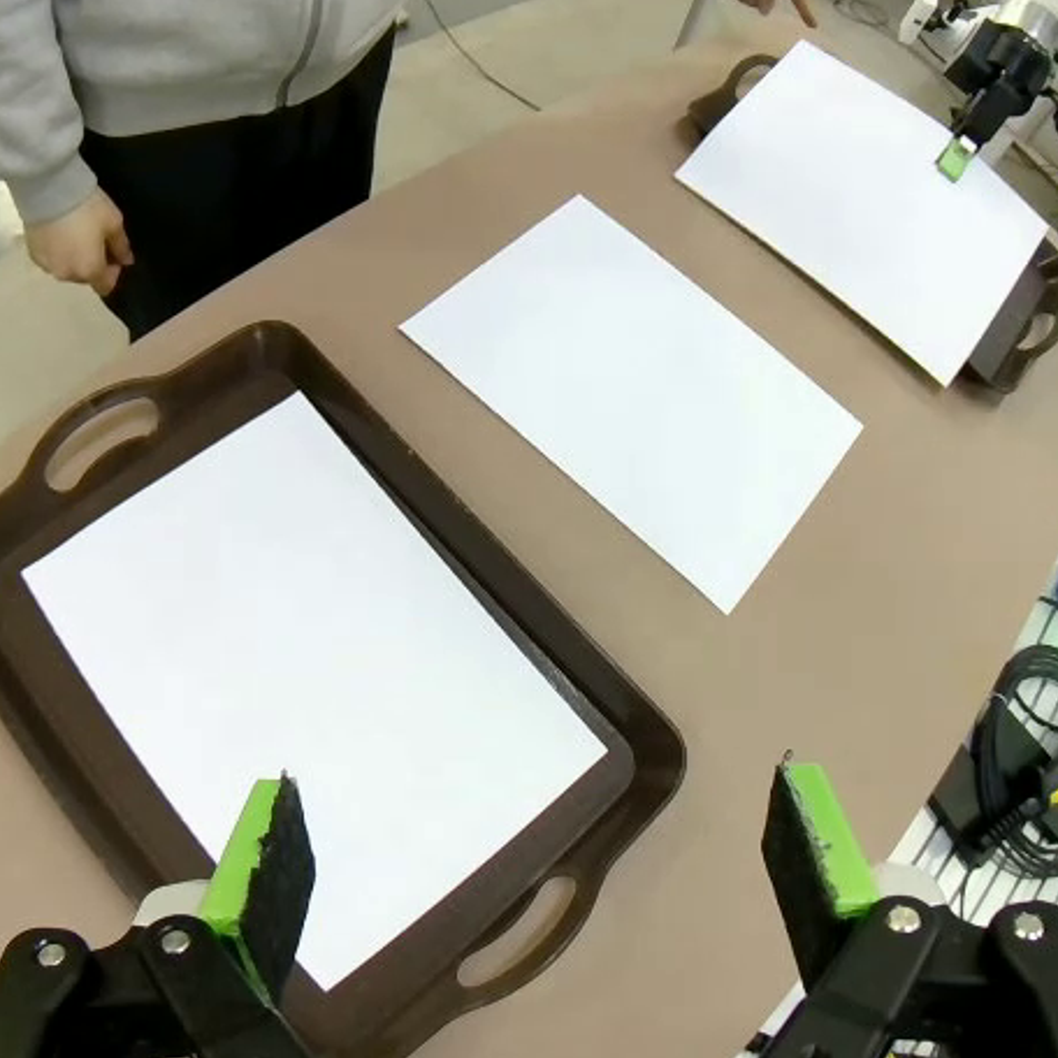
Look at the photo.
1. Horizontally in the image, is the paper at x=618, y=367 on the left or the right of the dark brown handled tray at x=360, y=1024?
Right
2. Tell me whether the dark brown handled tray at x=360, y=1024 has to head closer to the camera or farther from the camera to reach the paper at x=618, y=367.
Farther
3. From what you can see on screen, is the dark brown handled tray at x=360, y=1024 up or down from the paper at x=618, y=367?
Down
